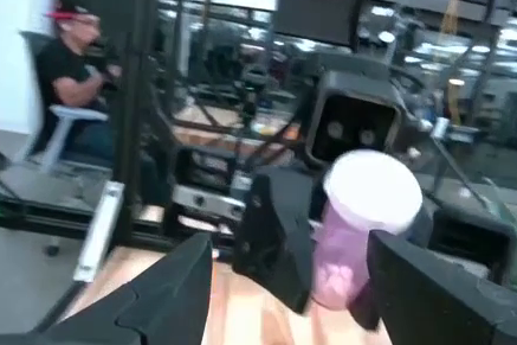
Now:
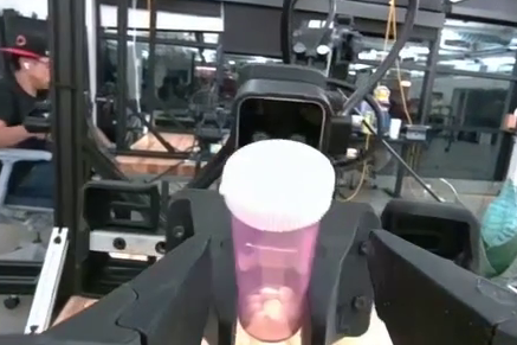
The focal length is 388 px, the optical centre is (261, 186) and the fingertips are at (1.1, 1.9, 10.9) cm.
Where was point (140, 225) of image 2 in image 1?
[216, 187]
